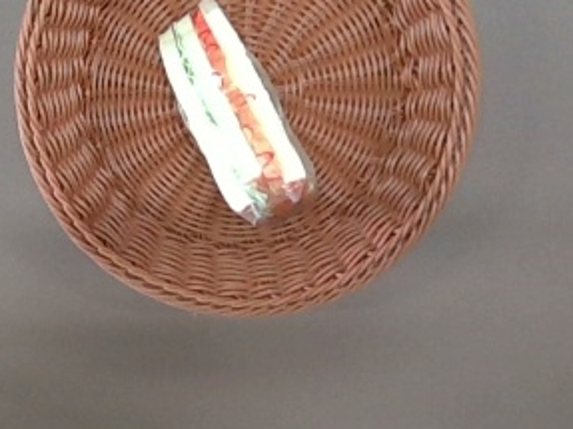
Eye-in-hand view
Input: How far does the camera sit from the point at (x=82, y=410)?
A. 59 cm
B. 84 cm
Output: A.
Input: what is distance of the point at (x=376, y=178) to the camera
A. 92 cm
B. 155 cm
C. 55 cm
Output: C.
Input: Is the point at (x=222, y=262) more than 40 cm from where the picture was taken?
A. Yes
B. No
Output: A.
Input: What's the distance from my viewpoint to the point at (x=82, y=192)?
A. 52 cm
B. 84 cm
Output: A.
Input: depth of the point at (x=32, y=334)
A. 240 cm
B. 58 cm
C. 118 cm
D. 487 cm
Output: B.
